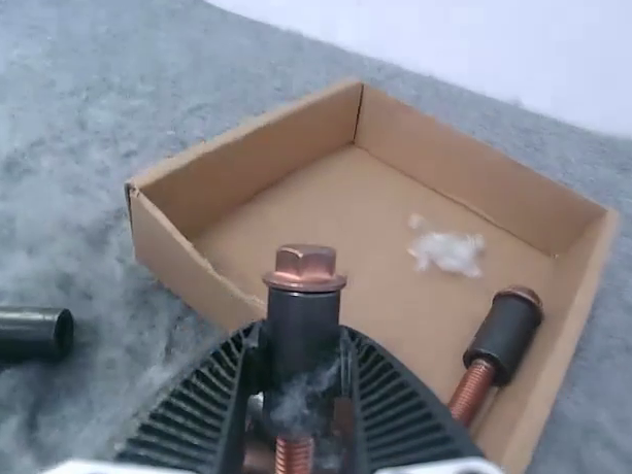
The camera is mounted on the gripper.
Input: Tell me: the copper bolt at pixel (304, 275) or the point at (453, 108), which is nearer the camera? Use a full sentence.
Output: Of the point at (453, 108) and the copper bolt at pixel (304, 275), the one nearer the lens is the copper bolt at pixel (304, 275).
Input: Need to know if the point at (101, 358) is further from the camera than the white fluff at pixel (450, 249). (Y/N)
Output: N
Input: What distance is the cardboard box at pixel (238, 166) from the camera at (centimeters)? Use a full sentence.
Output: In this image, the depth of the cardboard box at pixel (238, 166) is roughly 20.9 cm.
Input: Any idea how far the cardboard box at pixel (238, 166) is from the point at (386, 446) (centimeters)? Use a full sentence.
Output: The real-world distance between the cardboard box at pixel (238, 166) and the point at (386, 446) is approximately 15.3 cm.
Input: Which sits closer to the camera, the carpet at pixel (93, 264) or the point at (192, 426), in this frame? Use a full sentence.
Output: Of the carpet at pixel (93, 264) and the point at (192, 426), the one in front from the camera's view is the point at (192, 426).
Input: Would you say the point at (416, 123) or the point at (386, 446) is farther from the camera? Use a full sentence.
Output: Between the point at (416, 123) and the point at (386, 446), the greater distance from the camera belongs to the point at (416, 123).
